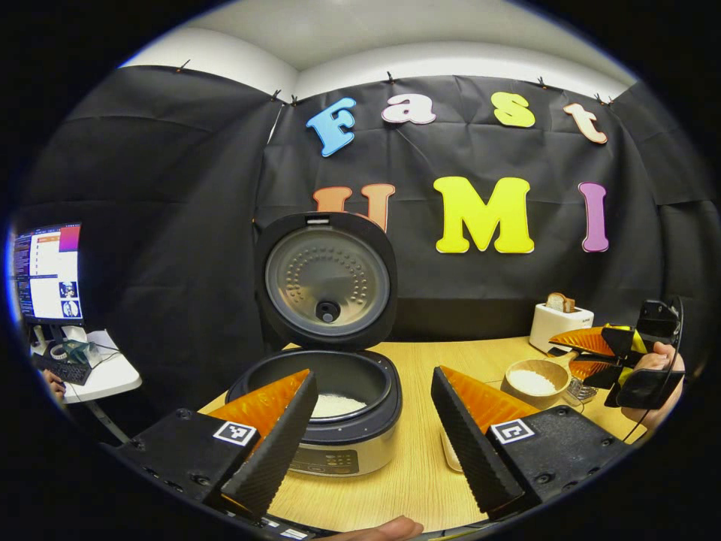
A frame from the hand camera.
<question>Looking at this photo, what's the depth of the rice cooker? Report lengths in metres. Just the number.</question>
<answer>0.342</answer>
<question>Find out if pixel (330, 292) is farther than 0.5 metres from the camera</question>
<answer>No.</answer>
